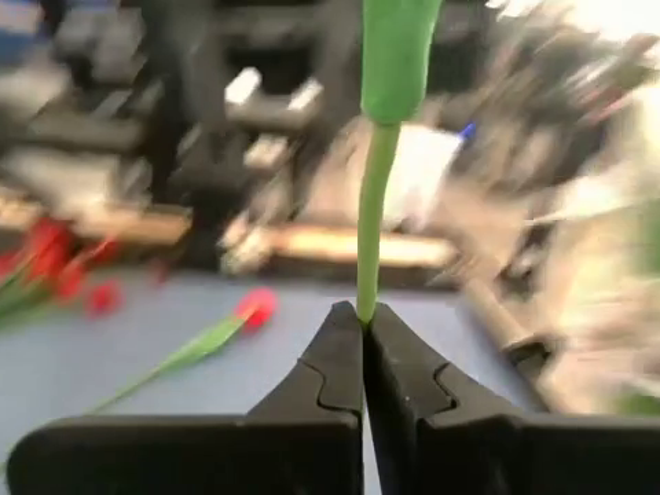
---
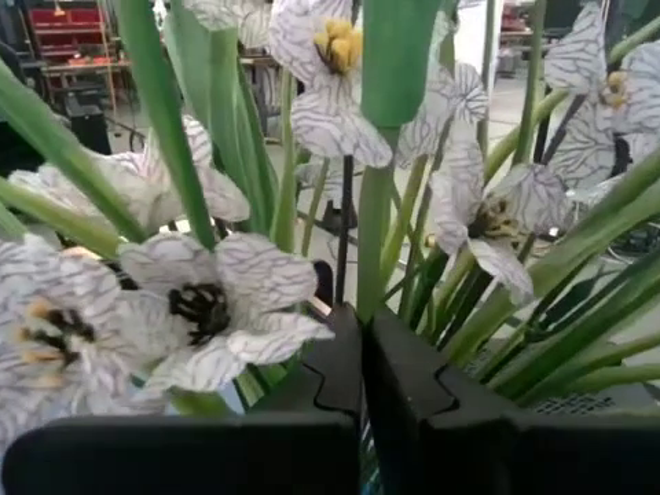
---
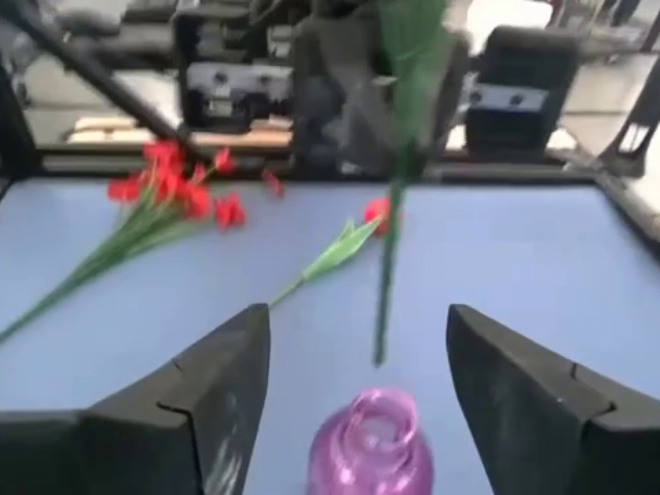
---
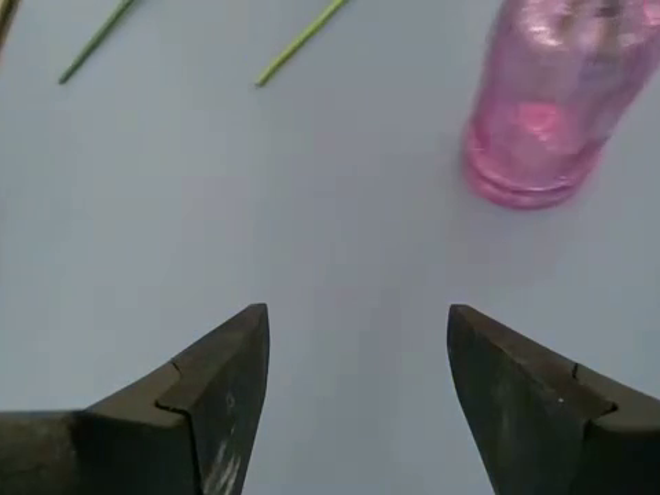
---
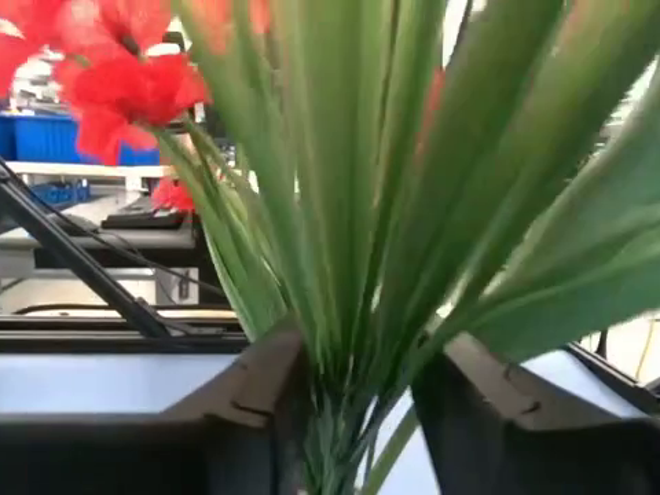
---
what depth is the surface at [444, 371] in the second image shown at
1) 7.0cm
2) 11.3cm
1
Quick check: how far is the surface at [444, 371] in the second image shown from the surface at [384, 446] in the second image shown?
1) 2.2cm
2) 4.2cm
1
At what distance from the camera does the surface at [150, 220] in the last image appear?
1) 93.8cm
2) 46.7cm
1
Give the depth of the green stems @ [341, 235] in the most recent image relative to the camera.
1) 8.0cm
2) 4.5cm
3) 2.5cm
1
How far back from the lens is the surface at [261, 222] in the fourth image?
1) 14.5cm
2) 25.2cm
2
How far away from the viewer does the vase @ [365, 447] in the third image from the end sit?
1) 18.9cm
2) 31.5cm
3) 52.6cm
1
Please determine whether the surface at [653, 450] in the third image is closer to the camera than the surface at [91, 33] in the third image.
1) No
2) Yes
2
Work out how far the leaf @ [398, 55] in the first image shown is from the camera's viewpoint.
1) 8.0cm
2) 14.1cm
1
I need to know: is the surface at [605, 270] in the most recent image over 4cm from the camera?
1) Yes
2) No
1
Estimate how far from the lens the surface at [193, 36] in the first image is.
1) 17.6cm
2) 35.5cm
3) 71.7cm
1
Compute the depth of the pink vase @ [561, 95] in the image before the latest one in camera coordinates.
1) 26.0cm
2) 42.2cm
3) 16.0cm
3
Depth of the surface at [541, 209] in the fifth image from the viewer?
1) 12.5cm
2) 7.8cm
2
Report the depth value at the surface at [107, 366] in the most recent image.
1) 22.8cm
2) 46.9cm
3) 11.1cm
2
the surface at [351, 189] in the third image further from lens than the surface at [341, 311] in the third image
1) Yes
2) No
1
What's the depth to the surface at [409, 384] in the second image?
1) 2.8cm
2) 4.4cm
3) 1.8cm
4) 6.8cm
4
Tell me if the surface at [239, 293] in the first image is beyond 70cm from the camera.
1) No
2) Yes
1
